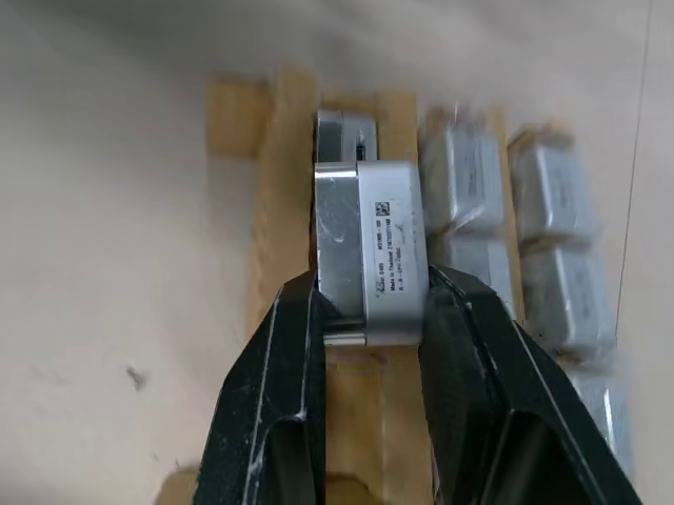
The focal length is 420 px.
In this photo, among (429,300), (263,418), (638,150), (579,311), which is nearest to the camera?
(263,418)

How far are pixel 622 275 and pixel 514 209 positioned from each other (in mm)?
98

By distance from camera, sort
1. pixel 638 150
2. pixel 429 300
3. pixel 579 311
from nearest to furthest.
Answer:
pixel 429 300 → pixel 579 311 → pixel 638 150

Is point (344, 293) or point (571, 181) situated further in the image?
point (571, 181)

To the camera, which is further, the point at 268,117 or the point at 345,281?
the point at 268,117

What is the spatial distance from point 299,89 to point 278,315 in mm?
114

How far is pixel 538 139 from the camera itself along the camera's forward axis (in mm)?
173

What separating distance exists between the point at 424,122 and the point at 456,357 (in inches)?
5.04

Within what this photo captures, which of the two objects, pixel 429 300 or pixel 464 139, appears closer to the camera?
pixel 429 300

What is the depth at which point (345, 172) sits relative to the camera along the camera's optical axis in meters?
0.091

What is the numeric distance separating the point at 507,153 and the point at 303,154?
0.311 ft

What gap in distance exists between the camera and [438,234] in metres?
0.151

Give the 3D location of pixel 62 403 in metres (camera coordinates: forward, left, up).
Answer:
(0.145, 0.094, -0.054)

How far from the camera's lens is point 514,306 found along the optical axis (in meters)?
0.153

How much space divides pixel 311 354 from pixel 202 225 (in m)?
0.122

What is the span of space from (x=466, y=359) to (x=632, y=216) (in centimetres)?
23.6

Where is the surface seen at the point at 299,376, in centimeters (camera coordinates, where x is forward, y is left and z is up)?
(6.3, 0.5, -1.9)

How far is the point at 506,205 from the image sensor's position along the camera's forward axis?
0.167m

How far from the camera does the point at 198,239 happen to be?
173mm

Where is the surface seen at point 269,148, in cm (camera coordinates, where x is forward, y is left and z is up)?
(15.4, 2.3, 3.8)

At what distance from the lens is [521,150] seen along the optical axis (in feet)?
0.585

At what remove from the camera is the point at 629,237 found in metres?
0.233

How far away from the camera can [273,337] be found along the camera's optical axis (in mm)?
70
